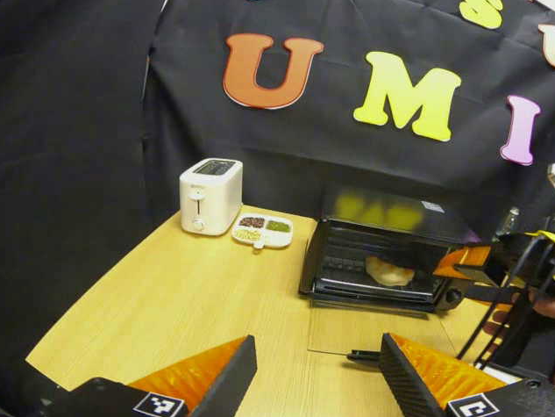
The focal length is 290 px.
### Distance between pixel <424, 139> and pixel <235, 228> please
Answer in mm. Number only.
638

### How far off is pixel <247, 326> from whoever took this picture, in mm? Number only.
419

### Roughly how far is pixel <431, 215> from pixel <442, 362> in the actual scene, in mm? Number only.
474

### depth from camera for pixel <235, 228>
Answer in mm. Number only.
696

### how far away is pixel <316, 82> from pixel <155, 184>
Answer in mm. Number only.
644

